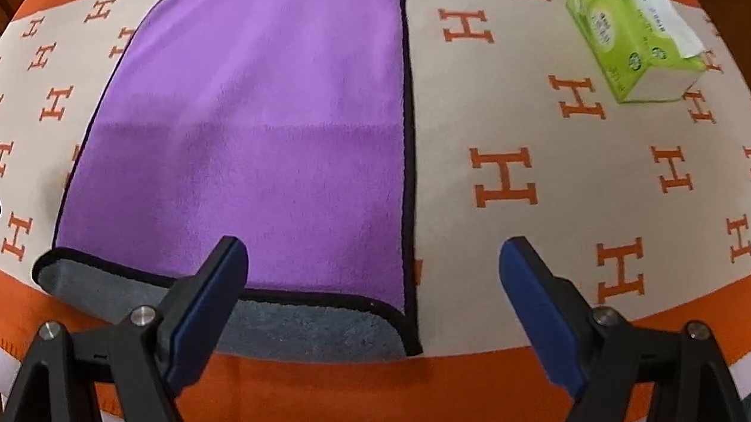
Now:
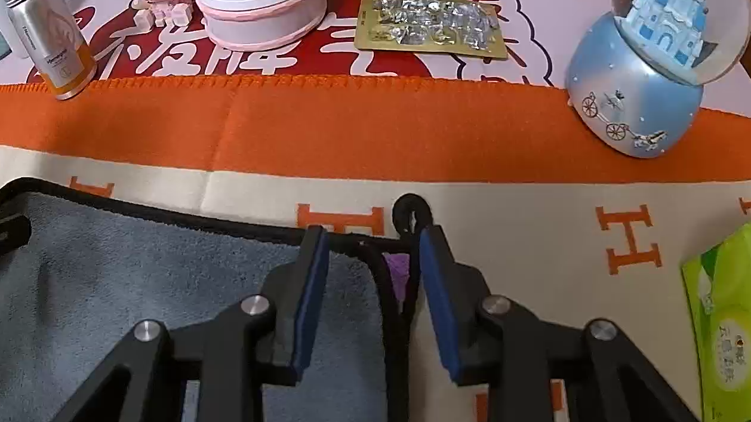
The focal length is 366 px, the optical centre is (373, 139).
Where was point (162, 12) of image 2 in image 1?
out of view
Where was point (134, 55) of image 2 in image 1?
out of view
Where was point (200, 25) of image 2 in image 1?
out of view
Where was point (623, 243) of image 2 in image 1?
out of view
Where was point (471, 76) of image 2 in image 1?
out of view
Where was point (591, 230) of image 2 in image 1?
out of view
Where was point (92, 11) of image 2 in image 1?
out of view
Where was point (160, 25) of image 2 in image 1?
out of view
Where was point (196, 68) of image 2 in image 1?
out of view
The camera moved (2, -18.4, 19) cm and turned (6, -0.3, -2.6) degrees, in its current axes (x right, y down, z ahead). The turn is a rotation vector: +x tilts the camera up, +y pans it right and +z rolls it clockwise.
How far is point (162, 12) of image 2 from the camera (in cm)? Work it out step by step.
Match in image 1: out of view, so can't triangulate
Depth ≈ 28.1 cm
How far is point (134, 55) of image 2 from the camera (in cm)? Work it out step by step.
Match in image 1: out of view, so can't triangulate
Depth ≈ 26.6 cm
